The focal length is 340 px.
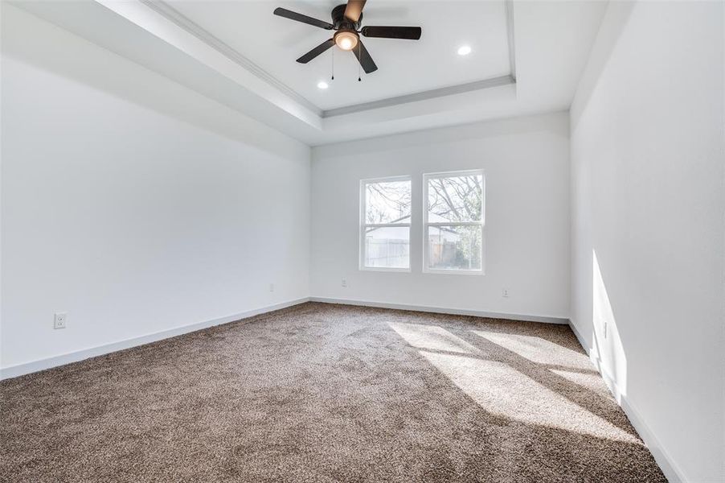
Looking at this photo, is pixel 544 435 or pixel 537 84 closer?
pixel 544 435

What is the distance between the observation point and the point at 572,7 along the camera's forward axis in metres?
2.38

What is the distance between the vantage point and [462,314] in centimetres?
462

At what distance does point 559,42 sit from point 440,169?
217cm

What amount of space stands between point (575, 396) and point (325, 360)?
179cm

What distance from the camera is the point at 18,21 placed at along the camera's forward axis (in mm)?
2393

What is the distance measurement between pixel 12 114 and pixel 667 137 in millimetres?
3917

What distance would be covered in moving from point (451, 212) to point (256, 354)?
10.5 feet

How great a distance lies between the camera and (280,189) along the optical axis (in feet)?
16.4

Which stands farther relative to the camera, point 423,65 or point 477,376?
point 423,65

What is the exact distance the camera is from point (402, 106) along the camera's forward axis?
14.4 feet

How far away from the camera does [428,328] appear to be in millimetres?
3879

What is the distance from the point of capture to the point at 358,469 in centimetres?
144

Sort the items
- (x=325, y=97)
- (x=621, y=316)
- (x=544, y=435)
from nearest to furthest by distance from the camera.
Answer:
(x=544, y=435) < (x=621, y=316) < (x=325, y=97)

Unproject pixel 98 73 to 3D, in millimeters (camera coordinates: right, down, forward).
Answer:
(-2238, -1420, 2852)

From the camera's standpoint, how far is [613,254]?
224 centimetres

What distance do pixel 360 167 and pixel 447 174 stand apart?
136 centimetres

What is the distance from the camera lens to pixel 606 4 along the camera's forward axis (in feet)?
7.65

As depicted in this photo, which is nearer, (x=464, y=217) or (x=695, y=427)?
(x=695, y=427)

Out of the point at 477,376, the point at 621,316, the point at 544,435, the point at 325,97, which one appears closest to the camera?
the point at 544,435

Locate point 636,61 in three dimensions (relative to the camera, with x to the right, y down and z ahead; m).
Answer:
(1.48, -0.97, 1.82)

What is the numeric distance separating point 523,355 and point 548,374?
430 mm

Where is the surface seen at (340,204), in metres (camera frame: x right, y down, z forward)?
(-0.36, -0.59, 5.46)
